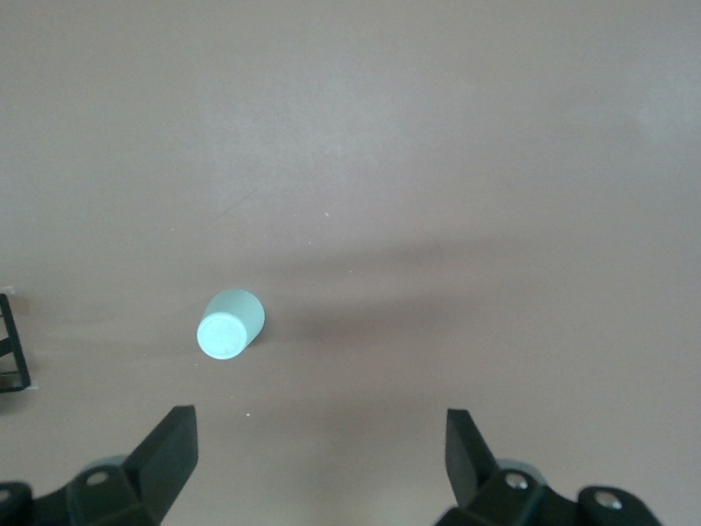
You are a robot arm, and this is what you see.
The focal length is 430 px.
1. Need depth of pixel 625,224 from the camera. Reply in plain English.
Somewhere near 0.555 m.
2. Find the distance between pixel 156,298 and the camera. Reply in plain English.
It's about 0.553 m away.
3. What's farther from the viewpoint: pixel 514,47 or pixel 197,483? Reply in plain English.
I'd go with pixel 197,483.
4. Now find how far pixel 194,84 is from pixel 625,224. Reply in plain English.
Roughly 0.577 m.
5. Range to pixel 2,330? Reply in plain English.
The depth is 0.552 m.
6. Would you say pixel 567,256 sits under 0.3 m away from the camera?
No
